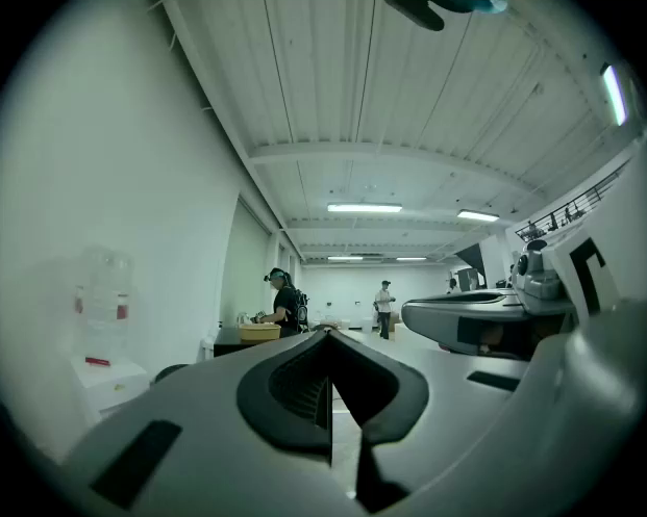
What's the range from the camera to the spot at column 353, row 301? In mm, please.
4815 mm
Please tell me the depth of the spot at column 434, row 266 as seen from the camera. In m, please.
4.962 m
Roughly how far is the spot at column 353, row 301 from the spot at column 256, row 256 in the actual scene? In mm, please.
3389 mm
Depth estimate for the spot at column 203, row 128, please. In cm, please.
89.6 cm
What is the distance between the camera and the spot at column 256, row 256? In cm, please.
251.4 cm
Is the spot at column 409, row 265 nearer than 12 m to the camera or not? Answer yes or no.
yes
